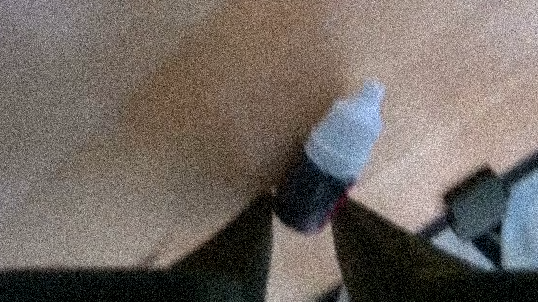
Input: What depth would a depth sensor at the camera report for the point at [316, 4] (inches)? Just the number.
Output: 2.6
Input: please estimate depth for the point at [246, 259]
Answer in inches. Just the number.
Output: 2.5
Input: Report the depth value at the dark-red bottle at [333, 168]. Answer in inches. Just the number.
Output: 3.2
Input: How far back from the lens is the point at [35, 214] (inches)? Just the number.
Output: 3.0
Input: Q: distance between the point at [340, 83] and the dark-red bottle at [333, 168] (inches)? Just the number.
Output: 0.9
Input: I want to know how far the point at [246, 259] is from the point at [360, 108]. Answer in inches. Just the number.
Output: 1.8
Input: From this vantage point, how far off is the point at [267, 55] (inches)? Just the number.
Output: 2.7
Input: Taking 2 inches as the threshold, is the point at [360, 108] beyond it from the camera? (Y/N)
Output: Y.
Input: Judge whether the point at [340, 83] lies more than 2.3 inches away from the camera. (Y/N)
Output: Y.
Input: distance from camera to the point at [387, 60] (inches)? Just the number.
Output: 3.1
